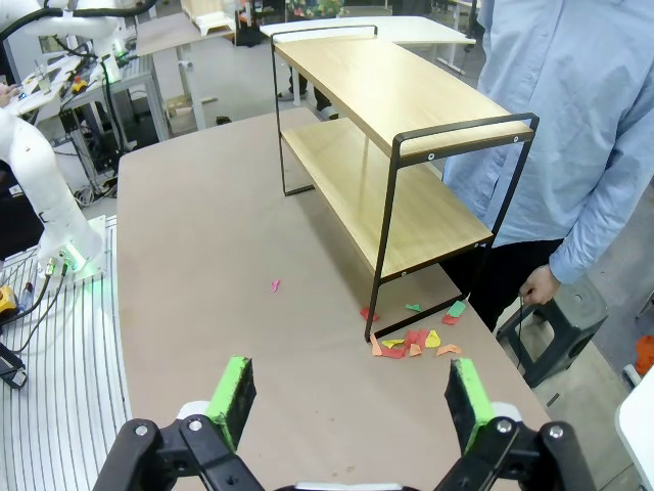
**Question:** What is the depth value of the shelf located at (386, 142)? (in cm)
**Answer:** 33.9 cm

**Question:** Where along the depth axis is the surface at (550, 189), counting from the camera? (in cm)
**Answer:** 52.3 cm

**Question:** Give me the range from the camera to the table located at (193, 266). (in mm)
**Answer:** 721 mm

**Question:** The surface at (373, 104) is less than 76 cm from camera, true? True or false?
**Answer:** True

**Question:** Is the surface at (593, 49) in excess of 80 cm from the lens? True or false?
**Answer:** False

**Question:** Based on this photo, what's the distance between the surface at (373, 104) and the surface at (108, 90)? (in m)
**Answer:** 1.883 m

